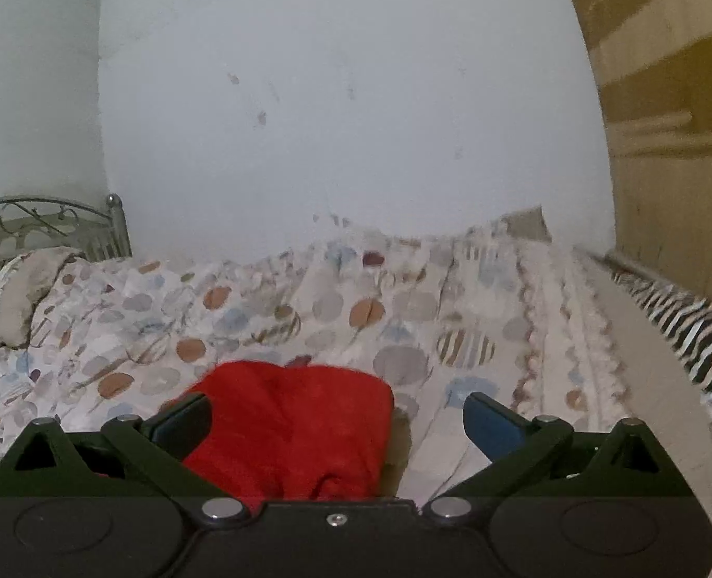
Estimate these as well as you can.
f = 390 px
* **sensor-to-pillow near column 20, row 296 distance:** 74 cm
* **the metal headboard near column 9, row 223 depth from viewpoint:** 114 cm
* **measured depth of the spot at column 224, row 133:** 156 cm
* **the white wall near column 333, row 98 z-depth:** 142 cm
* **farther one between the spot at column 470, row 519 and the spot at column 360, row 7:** the spot at column 360, row 7
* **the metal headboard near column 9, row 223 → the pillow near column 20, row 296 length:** 76 cm
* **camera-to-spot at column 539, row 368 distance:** 43 cm
